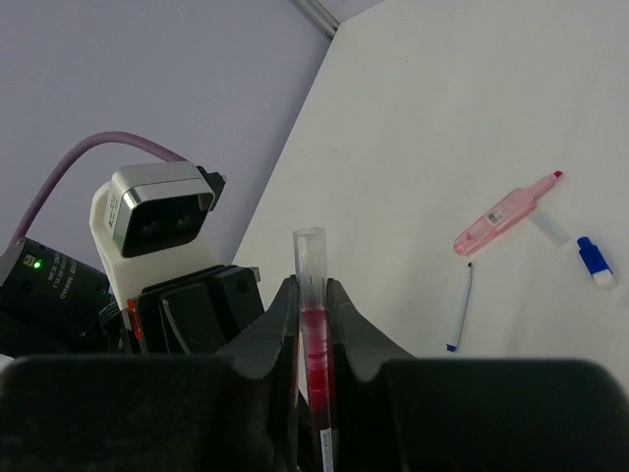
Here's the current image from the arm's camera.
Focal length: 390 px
1. Work out whether point (450, 181) or point (543, 394) is the more distant one.
point (450, 181)
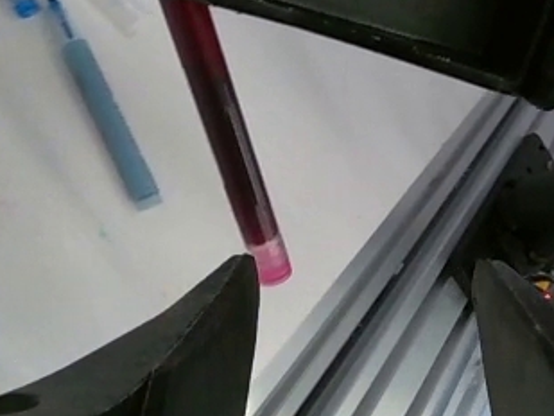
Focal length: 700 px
2. Work out whether point (346, 234) or point (24, 90) is the more distant one.
point (346, 234)
